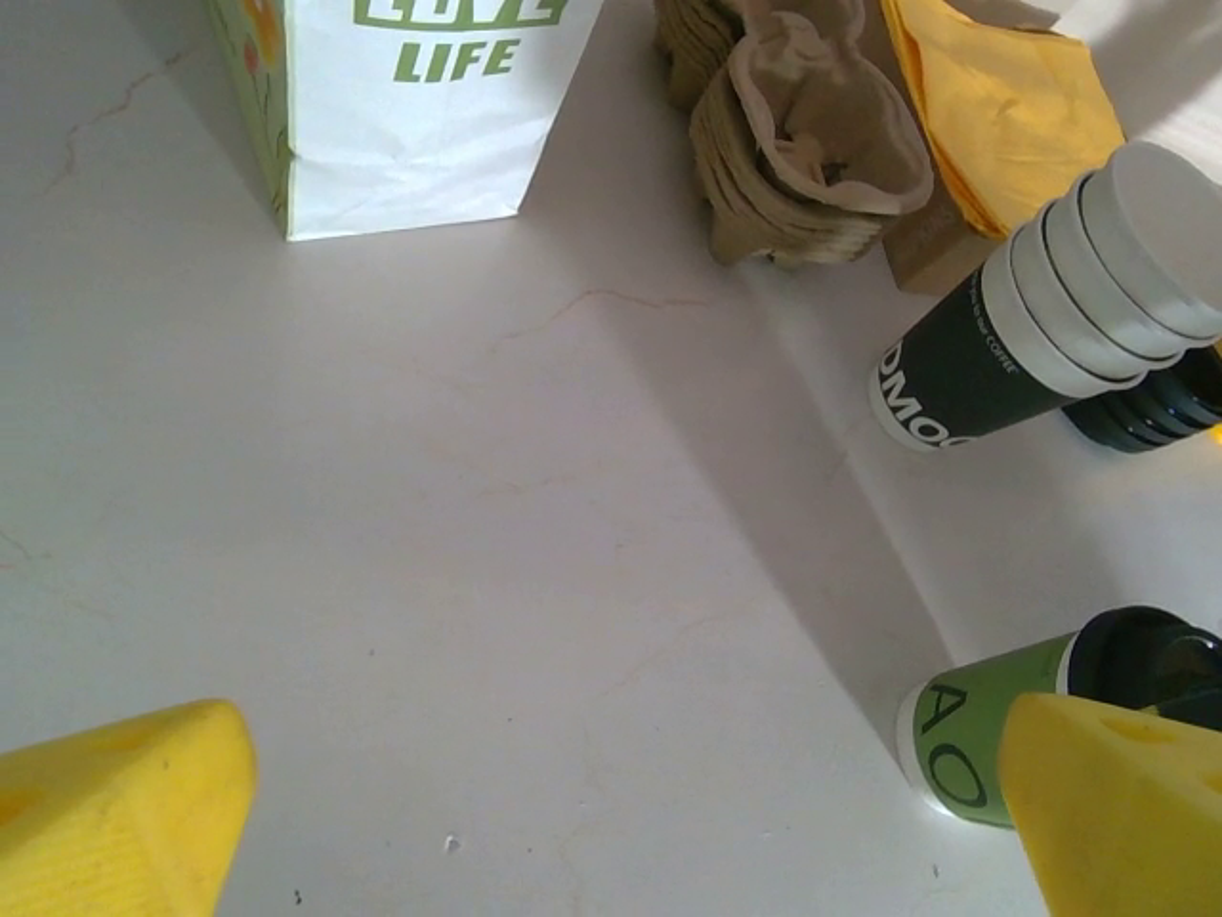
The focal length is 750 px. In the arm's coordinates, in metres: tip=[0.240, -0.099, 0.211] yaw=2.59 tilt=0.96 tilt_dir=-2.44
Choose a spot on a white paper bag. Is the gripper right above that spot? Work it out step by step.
White paper bag: at (396, 113)
Going straight down, the gripper lands at: (391, 787)
Gap right in the picture ≈ -0.036 m
Gap up in the picture ≈ 0.222 m
Picture right, in the arm's axes = (cos(yaw), sin(yaw)) = (cos(2.59), sin(2.59)) = (-0.852, 0.524)
Picture up, in the arm's axes = (-sin(yaw), cos(yaw)) = (-0.524, -0.852)
Move = gap right · picture right + gap up · picture up = -0.036 · (-0.852, 0.524) + 0.222 · (-0.524, -0.852) = (-0.086, -0.208) m
Target = tip + move = (0.240, -0.099) + (-0.086, -0.208) = (0.154, -0.307) m
Distance to move = √((-0.086)² + (-0.208)²) = 0.225 m
Lined up (within 0.02 m)? 0.225 ≥ 0.02, so no
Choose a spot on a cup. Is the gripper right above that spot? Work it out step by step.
Cup: at (1152, 211)
Going straight down, the gripper lands at: (391, 787)
Gap right in the picture ≈ 0.240 m
Gap up in the picture ≈ 0.200 m
Picture right, in the arm's axes = (cos(yaw), sin(yaw)) = (cos(2.59), sin(2.59)) = (-0.852, 0.524)
Picture up, in the arm's axes = (-sin(yaw), cos(yaw)) = (-0.524, -0.852)
Move = gap right · picture right + gap up · picture up = 0.240 · (-0.852, 0.524) + 0.200 · (-0.524, -0.852) = (-0.309, -0.045) m
Target = tip + move = (0.240, -0.099) + (-0.309, -0.045) = (-0.069, -0.144) m
Distance to move = √((-0.309)² + (-0.045)²) = 0.312 m
Lined up (within 0.02 m)? 0.312 ≥ 0.02, so no
